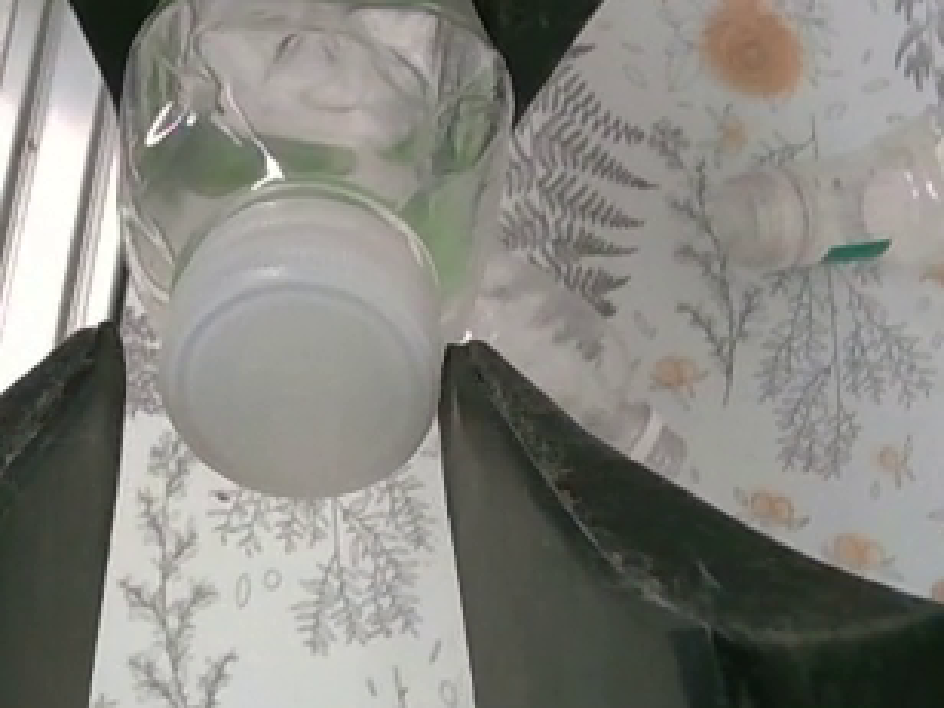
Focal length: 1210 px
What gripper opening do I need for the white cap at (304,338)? 3.0 centimeters
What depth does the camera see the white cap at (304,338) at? 13.1 centimeters
